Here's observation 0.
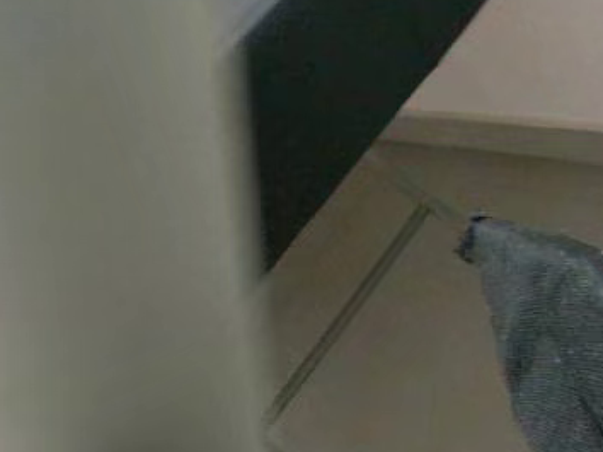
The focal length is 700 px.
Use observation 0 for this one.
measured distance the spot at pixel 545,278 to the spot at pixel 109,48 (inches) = 2
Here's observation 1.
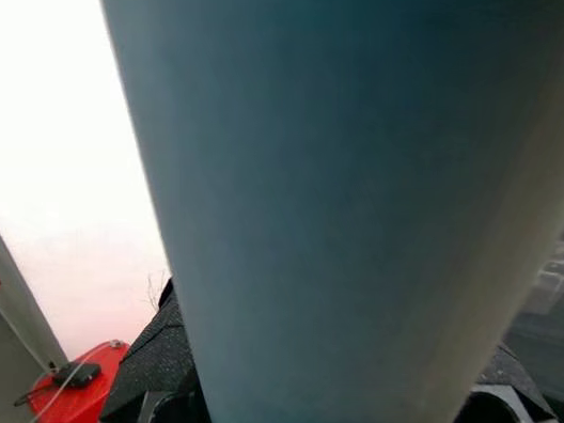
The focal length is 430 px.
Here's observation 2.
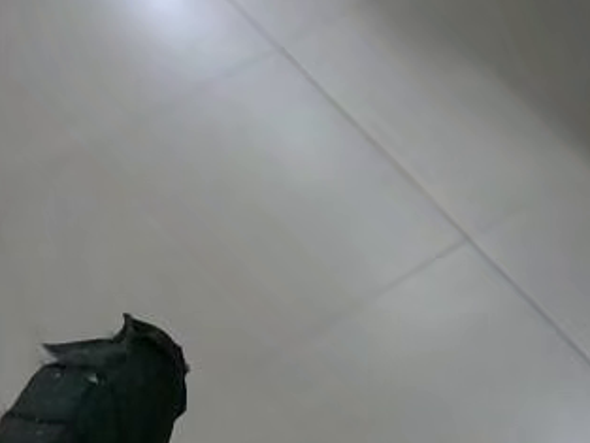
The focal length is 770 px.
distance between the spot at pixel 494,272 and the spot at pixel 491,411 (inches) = 8
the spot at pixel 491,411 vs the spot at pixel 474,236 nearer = spot at pixel 491,411
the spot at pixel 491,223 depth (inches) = 41
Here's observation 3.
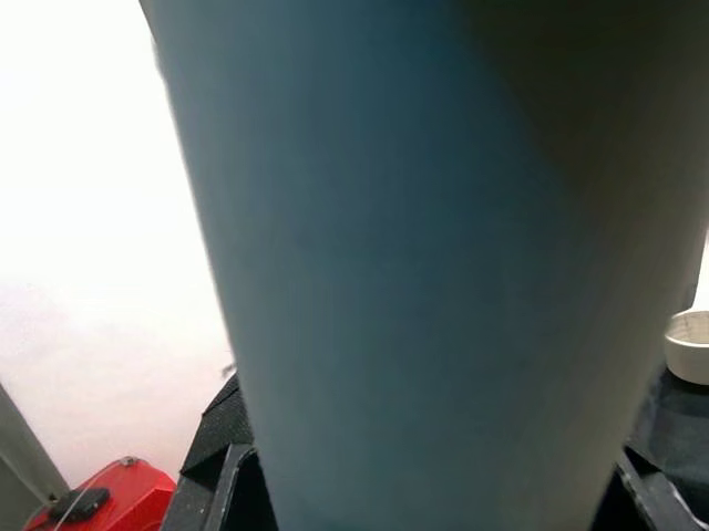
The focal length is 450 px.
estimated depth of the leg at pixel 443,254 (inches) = 3
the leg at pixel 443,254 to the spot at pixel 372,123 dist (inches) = 1
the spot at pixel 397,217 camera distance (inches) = 3
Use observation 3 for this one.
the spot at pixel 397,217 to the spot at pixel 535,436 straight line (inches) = 2
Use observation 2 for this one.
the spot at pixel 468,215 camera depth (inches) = 41
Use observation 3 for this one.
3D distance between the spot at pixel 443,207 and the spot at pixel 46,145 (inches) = 42
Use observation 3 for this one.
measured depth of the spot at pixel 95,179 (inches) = 37
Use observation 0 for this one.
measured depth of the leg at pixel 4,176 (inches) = 2
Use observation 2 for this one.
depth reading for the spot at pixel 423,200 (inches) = 43
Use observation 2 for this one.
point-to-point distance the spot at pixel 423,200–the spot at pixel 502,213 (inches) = 5
